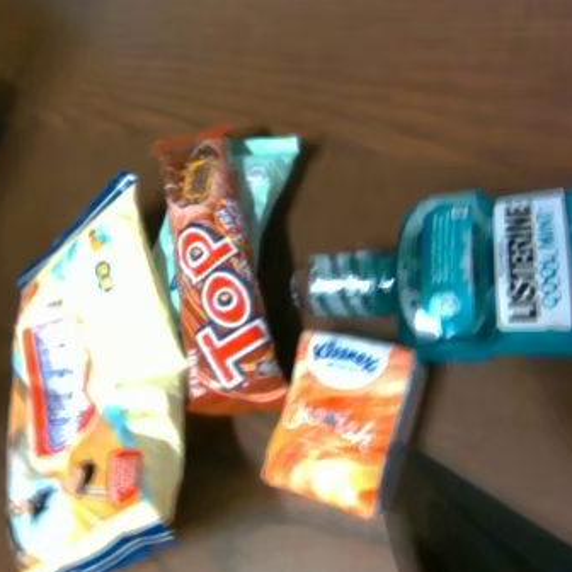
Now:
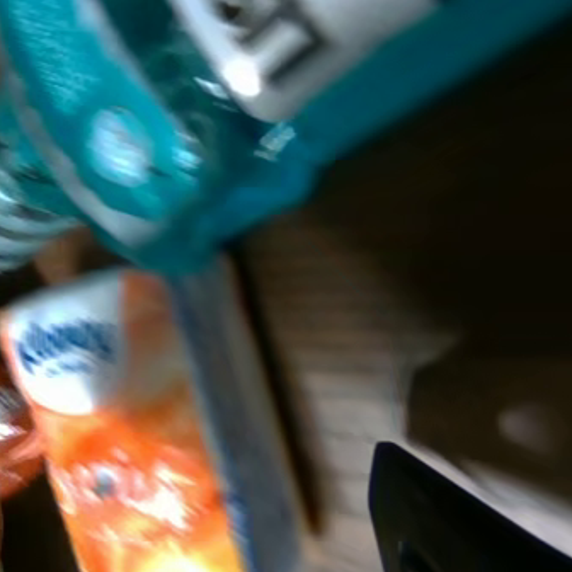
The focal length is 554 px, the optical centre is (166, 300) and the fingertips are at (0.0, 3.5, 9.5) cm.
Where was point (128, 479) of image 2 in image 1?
[345, 421]
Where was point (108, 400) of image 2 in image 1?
[355, 387]
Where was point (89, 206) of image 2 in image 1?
[408, 316]
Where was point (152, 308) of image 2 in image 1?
[404, 364]
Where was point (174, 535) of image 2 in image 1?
[356, 453]
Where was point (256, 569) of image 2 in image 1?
[382, 489]
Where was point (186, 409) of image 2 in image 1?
[394, 406]
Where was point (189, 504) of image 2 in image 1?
[372, 443]
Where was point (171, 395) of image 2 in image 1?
[393, 397]
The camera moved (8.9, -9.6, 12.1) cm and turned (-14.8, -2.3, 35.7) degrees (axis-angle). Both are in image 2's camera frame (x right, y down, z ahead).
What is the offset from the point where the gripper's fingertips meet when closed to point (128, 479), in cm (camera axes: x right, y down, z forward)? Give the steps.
Same point in image 1: (345, 421)
Lens distortion: small
Without the rotation = (345, 421) rotated by (14.8, 2.3, -35.7) degrees = (363, 150)
Shift in y = 150 - 479 = -329 px
Pixels from centre = 150 - 300 = -150 px
Depth = (focal length · move down - pixels from centre · move ahead) / shift = (554 · (-9.6) - (-150) · 12.1) / (-329) = (-5318.4 - (-1815)) / (-329) = -3503.4 / (-329) = 10.6 cm
Right of the camera = (x - centre x) · depth / focal length = (128 - 166) · 10.6 / 554 = -0.7 cm
Down from the camera = (y - centre y) · depth / focal length = (479 - 300) · 10.6 / 554 = 3.4 cm
Offset = (right, down, depth) - fingertips = (-0.7, 3.4, 10.6) - (0.0, 3.5, 9.5) = (-0.7, -0.1, 1.1) cm
Would the fingertips close on that exact spot? maybe
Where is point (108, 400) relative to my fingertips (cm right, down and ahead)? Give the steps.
Same point in image 1: (355, 387)
Lens distortion: small
Without the rotation = (355, 387) rotated by (14.8, 2.3, -35.7) degrees = (355, 114)
Shift in y = 114 - 400 = -286 px
Pixels from centre = 114 - 300 = -186 px
Depth = (focal length · move down - pixels from centre · move ahead) / shift = (554 · (-9.6) - (-186) · 12.1) / (-286) = (-5318.4 - (-2250.6)) / (-286) = -3067.8 / (-286) = 10.7 cm
Right of the camera = (x - centre x) · depth / focal length = (108 - 166) · 10.7 / 554 = -1.1 cm
Down from the camera = (y - centre y) · depth / focal length = (400 - 300) · 10.7 / 554 = 1.9 cm
Offset = (right, down, depth) - fingertips = (-1.1, 1.9, 10.7) - (0.0, 3.5, 9.5) = (-1.1, -1.6, 1.2) cm
Would the fingertips close on that exact spot? no
